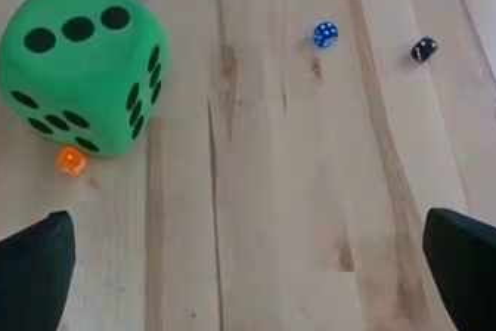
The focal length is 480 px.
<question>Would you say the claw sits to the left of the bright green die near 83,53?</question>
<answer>no</answer>
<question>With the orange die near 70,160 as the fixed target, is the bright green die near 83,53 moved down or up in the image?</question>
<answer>down</answer>
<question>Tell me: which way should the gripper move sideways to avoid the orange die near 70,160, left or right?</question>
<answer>right</answer>
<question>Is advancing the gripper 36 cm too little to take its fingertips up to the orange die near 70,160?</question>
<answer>no</answer>
